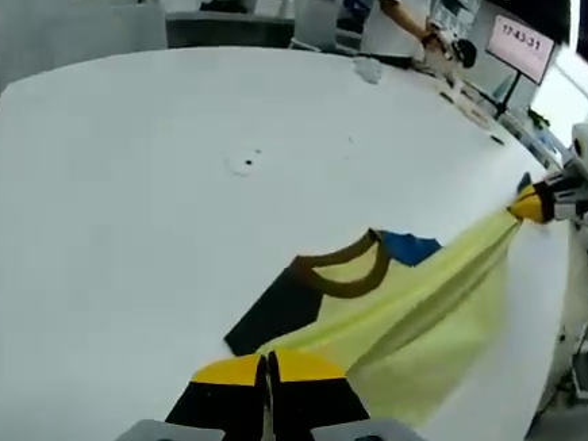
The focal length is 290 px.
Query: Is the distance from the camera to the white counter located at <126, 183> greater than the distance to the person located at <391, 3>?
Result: no
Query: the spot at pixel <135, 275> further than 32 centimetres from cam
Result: no
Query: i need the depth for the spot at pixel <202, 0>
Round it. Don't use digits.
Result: one hundred fifty-seven centimetres
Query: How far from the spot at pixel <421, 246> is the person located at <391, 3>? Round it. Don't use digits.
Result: one hundred thirty-five centimetres
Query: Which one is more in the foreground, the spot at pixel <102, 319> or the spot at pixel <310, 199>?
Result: the spot at pixel <102, 319>
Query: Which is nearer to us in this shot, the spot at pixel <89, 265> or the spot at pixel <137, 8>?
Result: the spot at pixel <89, 265>
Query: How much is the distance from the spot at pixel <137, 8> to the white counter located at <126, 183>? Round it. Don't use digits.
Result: seventy-three centimetres
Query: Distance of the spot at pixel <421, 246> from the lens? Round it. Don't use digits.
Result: thirty-nine centimetres
